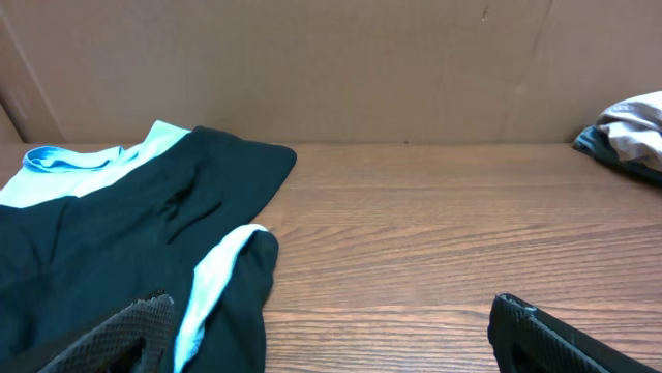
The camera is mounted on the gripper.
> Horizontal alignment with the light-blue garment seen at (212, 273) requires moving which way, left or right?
Easy: left.
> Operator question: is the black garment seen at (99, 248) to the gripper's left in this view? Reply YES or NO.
YES.
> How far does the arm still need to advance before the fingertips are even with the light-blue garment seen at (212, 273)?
168 mm.
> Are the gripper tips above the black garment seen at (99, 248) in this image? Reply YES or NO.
NO.
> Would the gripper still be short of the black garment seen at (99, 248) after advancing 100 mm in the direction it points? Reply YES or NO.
YES.
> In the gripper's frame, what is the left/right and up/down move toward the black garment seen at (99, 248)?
The alignment correction needed for the black garment seen at (99, 248) in gripper coordinates is 218 mm to the left and 117 mm down.
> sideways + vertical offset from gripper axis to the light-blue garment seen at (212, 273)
It's 108 mm to the left and 132 mm down.
